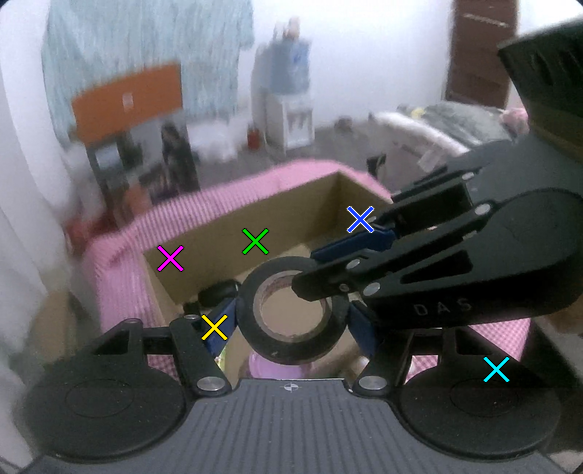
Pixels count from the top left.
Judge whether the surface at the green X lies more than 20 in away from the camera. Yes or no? no
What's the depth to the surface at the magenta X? 12 in
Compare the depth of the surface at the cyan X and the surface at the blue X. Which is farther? the surface at the blue X
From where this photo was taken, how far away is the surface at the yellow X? 5 in
